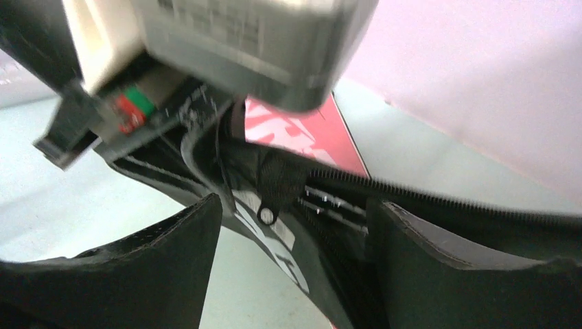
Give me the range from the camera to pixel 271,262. About 333 mm
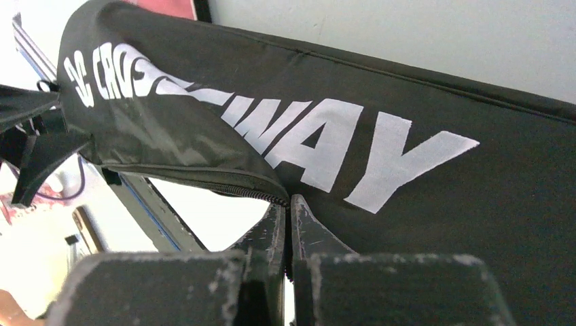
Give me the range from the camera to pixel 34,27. About 582 mm
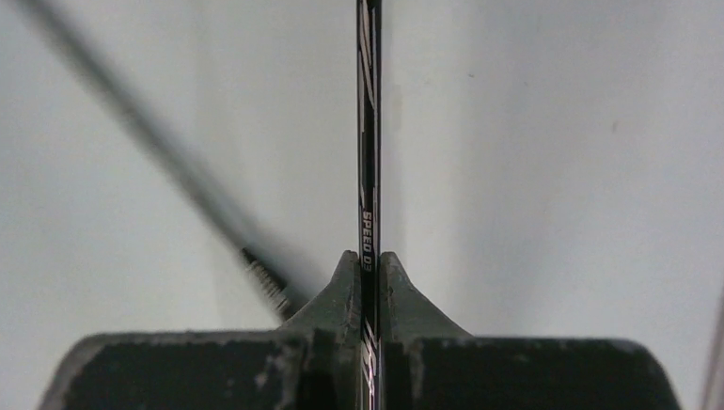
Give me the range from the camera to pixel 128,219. About 235 mm
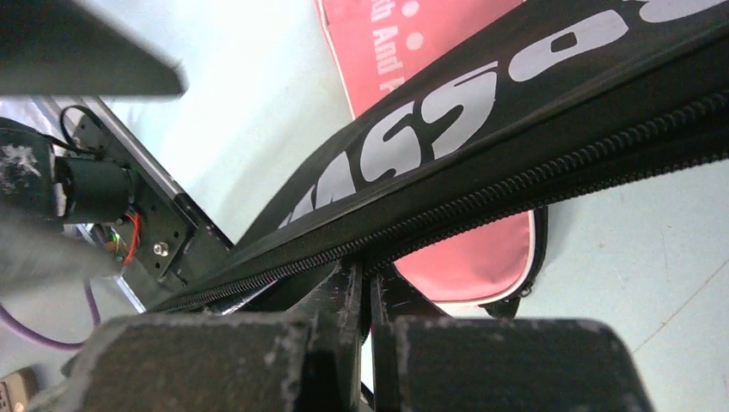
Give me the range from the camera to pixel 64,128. About 415 mm
